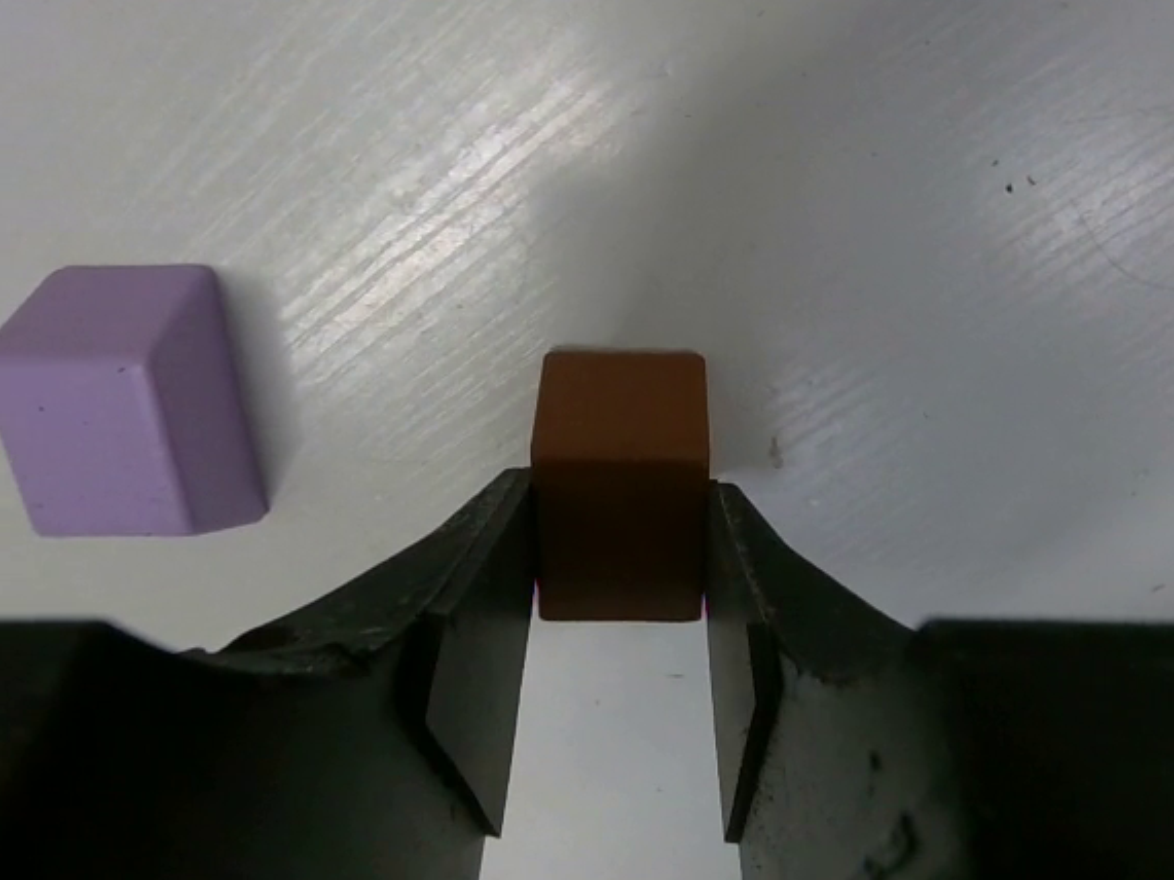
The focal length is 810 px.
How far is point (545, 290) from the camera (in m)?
0.147
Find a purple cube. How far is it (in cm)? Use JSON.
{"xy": [130, 397], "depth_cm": 13.1}
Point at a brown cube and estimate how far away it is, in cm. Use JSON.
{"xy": [624, 426], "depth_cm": 13.6}
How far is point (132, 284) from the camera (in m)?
0.143
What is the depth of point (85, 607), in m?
0.176
